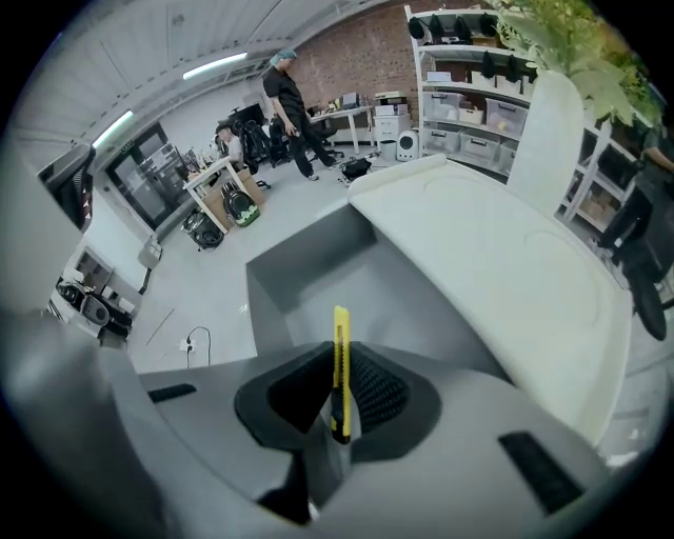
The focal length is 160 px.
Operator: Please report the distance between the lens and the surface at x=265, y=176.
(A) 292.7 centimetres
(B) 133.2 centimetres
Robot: (A) 292.7 centimetres
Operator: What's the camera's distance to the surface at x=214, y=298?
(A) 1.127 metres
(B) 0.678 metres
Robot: (A) 1.127 metres
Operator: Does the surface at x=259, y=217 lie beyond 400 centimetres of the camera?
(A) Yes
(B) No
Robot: (B) No
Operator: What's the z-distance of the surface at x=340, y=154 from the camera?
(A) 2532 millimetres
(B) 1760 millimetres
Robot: (A) 2532 millimetres
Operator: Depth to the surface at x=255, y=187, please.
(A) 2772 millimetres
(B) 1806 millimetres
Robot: (B) 1806 millimetres
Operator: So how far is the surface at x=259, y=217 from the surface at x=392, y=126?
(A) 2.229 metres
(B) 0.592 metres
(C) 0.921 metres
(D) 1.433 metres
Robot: (A) 2.229 metres
